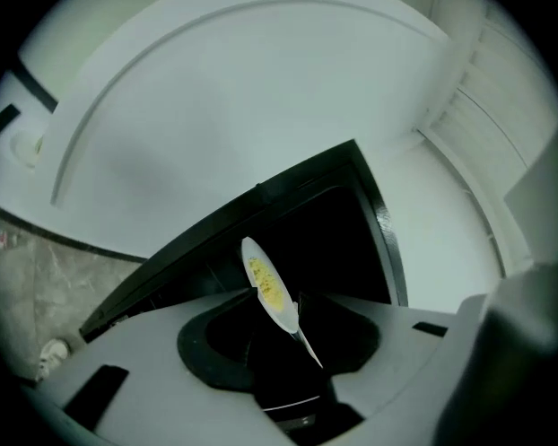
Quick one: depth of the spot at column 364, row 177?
0.124 meters.

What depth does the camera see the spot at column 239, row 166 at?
0.539 meters.

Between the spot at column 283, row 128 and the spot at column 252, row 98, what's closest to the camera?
The spot at column 252, row 98.

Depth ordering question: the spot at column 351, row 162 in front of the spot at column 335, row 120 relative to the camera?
Yes.

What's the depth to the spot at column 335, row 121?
0.541 meters.

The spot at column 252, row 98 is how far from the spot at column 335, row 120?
0.420 meters.

